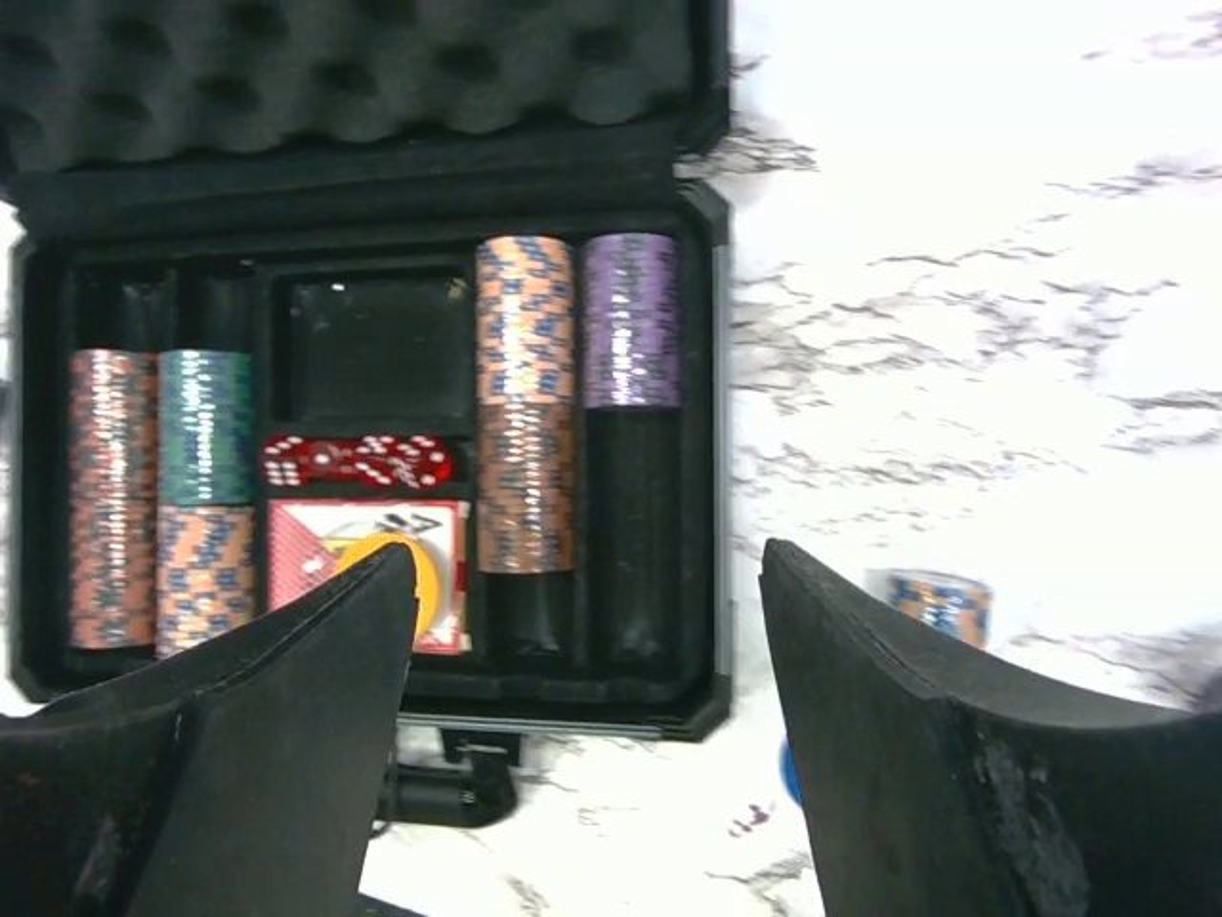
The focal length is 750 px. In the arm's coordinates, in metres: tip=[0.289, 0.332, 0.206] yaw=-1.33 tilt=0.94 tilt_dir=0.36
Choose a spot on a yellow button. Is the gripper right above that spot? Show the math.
Yellow button: pixel (434, 602)
Going straight down, the gripper lands at: (672, 534)
Error right in the picture ≈ -0.097 m
Error up in the picture ≈ -0.027 m
Picture right, in the arm's axes = (cos(yaw), sin(yaw)) = (cos(-1.33), sin(-1.33)) = (0.238, -0.971)
Picture up, in the arm's axes = (-sin(yaw), cos(yaw)) = (0.971, 0.238)
Move = error right · picture right + error up · picture up = -0.097 · (0.238, -0.971) + (-0.027) · (0.971, 0.238) = (-0.049, 0.088) m
New position = tip + move = (0.289, 0.332) + (-0.049, 0.088) = (0.240, 0.420) m
Length of the move = √((-0.049)² + 0.088²) = 0.101 m
Lined up (within 0.02 m)? 0.101 ≥ 0.02, so no
